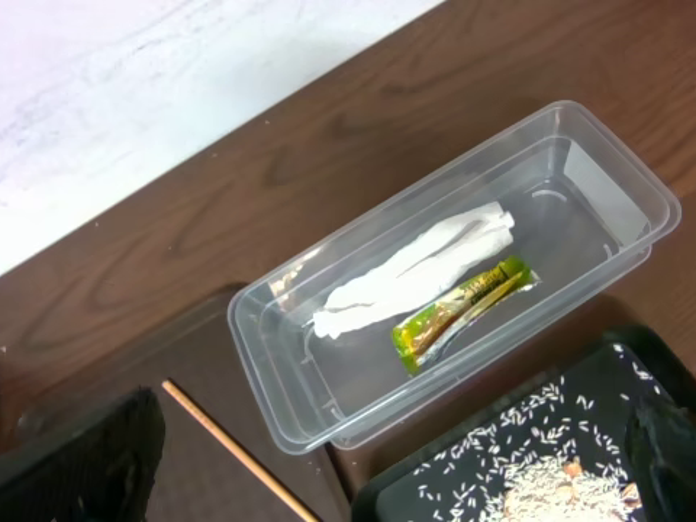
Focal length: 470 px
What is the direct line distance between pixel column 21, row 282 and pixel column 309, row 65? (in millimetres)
about 422 mm
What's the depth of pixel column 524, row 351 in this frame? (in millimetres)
about 390 mm
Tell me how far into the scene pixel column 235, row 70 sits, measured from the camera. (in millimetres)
about 507 mm
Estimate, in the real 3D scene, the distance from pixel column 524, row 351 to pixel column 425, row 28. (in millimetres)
about 388 mm
